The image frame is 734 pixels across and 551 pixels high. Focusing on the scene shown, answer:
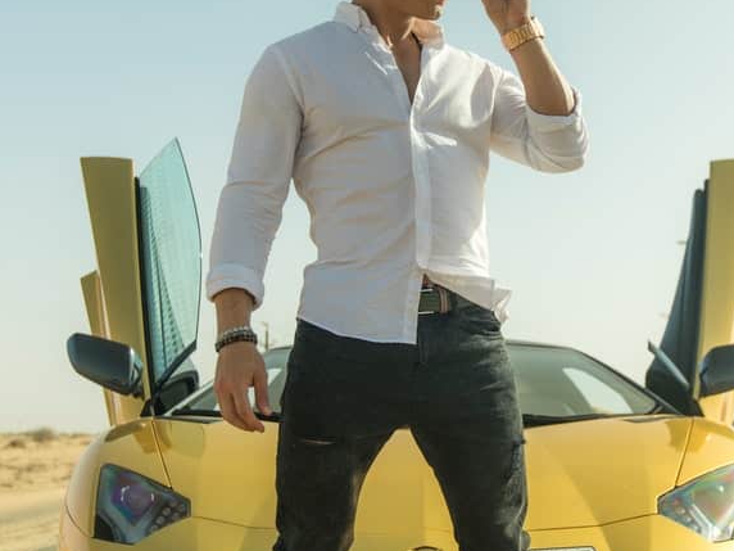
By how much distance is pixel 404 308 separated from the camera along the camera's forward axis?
79.1 inches

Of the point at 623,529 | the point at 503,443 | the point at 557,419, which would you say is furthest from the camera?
the point at 557,419

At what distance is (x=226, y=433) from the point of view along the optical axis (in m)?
3.13

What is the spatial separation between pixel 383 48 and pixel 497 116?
1.03 feet

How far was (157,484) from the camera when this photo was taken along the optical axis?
278 cm

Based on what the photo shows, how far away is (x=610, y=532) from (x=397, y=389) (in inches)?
37.6

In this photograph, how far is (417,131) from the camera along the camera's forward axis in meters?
2.10

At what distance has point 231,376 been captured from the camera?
196 cm

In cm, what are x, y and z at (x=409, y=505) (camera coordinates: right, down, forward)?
(11, 58, 273)

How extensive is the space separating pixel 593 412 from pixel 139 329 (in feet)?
5.12

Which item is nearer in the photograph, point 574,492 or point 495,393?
point 495,393

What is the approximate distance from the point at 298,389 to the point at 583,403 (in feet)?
6.61

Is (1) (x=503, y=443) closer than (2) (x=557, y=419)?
Yes

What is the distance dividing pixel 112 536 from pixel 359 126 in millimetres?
1231

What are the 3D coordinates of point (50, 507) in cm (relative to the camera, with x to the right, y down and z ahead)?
(-358, 264, 1250)

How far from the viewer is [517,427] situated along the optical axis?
2.06 meters

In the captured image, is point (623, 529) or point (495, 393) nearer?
point (495, 393)

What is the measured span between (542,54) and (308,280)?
0.63 meters

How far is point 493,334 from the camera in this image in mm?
2090

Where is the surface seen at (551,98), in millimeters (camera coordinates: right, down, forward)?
(368, -355, 2134)

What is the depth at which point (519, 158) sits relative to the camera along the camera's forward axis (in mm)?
2342

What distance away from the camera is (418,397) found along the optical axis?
1964 mm

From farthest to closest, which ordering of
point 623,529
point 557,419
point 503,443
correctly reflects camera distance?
point 557,419 → point 623,529 → point 503,443
